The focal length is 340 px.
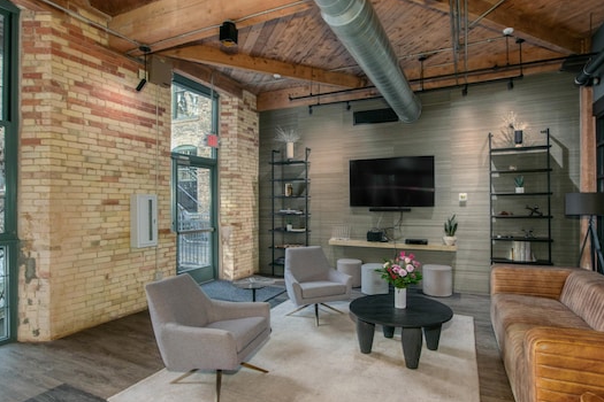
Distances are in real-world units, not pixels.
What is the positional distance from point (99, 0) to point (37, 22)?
673 millimetres

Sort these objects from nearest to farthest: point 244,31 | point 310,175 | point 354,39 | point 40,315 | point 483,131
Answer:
point 354,39, point 40,315, point 244,31, point 483,131, point 310,175

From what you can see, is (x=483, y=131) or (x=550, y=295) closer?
(x=550, y=295)

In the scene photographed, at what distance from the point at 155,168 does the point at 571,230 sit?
236 inches

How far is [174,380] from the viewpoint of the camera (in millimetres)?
2778

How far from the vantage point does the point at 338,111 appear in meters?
6.36

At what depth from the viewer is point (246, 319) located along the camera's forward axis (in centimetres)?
302

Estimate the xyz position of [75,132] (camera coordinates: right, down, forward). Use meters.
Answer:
(-2.51, -0.76, 3.85)

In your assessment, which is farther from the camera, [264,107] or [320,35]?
[264,107]

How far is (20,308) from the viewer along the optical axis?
3.65m

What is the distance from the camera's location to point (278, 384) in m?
2.70

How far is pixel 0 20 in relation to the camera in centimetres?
358

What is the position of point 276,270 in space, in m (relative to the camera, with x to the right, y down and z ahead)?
(-0.49, 1.38, 6.79)

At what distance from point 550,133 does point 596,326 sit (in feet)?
11.0

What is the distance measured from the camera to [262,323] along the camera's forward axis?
9.74 ft

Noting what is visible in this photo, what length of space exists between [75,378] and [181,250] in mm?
3010

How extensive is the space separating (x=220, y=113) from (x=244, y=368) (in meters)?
4.79

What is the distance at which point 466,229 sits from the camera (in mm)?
5380

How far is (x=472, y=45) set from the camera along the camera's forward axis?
470 centimetres

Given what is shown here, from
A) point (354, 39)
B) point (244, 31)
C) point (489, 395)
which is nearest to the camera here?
point (489, 395)

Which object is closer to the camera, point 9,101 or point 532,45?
point 9,101

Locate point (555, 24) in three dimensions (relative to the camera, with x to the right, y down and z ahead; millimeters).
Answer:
(3220, -2246, 4230)

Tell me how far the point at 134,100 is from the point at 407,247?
14.8 feet
